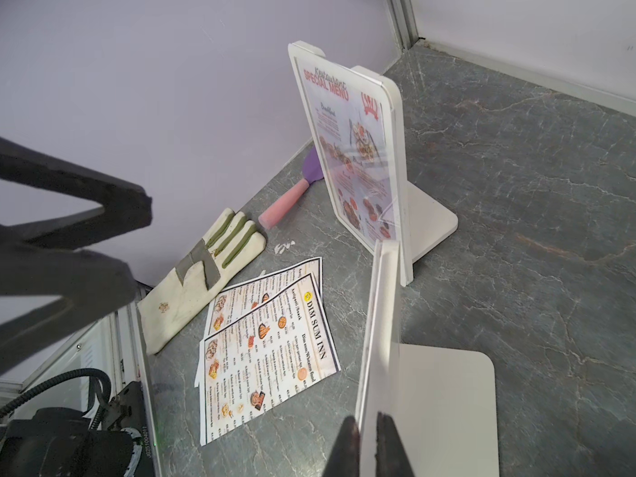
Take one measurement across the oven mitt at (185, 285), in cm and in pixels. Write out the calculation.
Actual size ≈ 25.9 cm
Endpoints: (142, 328), (252, 221)
Apparent size = sqrt((252 - 142)^2 + (328 - 221)^2) = 153 px
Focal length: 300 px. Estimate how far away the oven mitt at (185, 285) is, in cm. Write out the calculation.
Distance from the camera = focal length * actual size / apparent size = 300 * 25.9 / 153 = 50.8 cm
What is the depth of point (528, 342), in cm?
29.3
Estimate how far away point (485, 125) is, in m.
0.428
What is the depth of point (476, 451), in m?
0.269
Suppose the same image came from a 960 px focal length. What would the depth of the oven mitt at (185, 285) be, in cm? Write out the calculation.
Distance from the camera = focal length * actual size / apparent size = 960 * 25.9 / 153 = 162.5 cm
